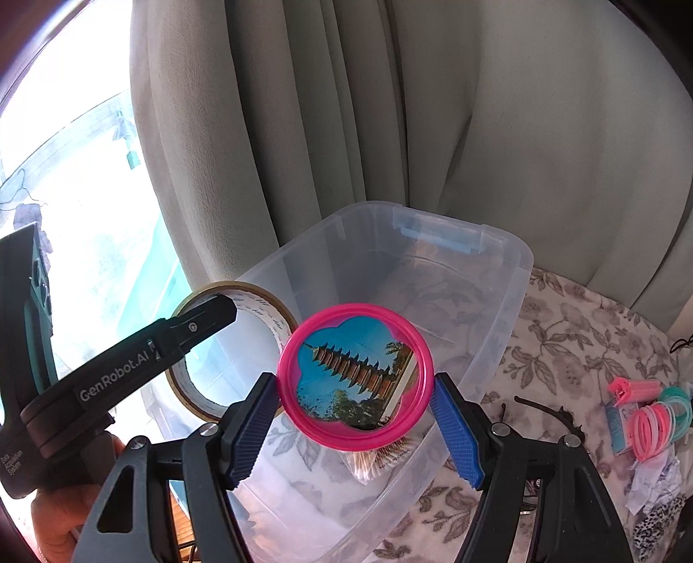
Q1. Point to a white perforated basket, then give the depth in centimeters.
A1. not found

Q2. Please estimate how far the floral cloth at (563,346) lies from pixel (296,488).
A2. 38.1 centimeters

